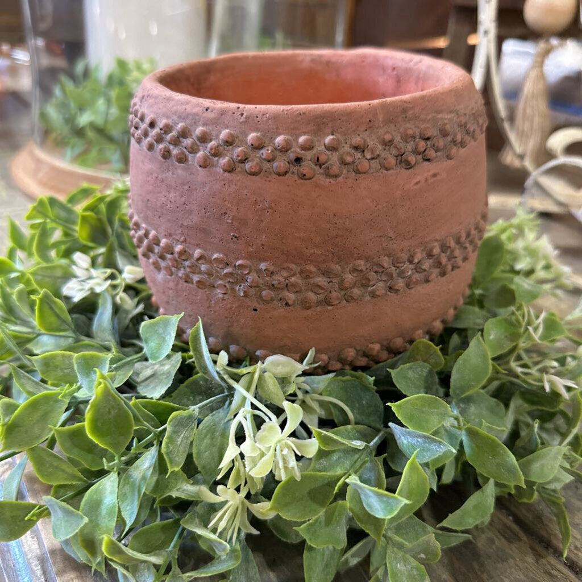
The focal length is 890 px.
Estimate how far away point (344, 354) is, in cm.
37.0
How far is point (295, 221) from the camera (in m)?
0.34
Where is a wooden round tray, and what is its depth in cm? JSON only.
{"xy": [53, 173], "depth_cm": 67.5}
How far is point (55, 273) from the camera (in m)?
0.42
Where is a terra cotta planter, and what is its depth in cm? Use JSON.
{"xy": [310, 200], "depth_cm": 34.1}
